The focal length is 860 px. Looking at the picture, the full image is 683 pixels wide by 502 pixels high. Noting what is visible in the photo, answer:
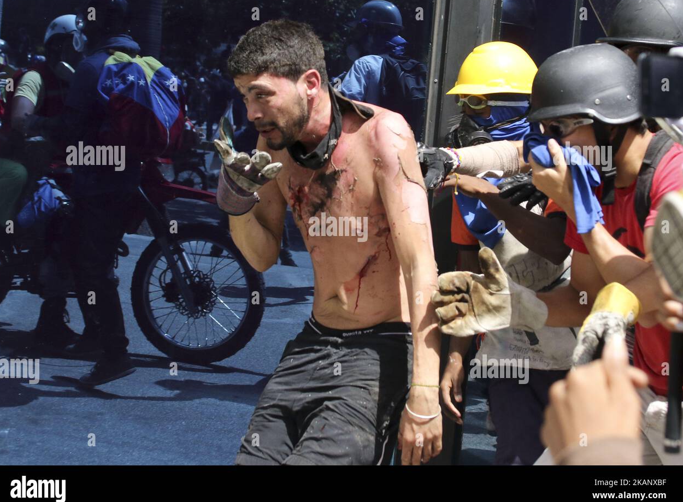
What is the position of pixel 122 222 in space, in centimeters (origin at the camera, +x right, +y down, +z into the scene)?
(-100, -13, 391)

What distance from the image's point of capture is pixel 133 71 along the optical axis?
150 inches

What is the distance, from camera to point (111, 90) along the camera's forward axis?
3.82 metres

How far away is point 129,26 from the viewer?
3805 millimetres

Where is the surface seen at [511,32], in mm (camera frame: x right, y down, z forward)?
(829, -1068, 4220)

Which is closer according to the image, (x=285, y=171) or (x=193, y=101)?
(x=285, y=171)

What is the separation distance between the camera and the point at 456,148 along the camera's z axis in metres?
3.56

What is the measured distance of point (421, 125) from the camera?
385 centimetres

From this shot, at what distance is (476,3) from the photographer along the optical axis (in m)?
3.69

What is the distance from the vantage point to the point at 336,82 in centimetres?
383

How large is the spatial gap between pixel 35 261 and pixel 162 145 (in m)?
0.78

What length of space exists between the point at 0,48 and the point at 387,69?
1713mm

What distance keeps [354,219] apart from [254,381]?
1.41 m

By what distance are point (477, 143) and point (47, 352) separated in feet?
6.95

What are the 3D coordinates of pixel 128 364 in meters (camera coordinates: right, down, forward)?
(-0.97, 0.52, 3.92)

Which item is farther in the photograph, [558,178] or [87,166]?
[87,166]

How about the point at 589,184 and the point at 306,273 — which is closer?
the point at 589,184

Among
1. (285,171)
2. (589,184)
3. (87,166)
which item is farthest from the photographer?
(87,166)

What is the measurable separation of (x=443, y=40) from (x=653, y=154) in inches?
59.4

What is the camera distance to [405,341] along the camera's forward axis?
285 centimetres

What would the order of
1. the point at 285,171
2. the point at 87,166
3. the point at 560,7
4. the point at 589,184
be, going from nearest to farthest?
1. the point at 589,184
2. the point at 285,171
3. the point at 87,166
4. the point at 560,7

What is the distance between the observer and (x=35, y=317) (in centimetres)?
388
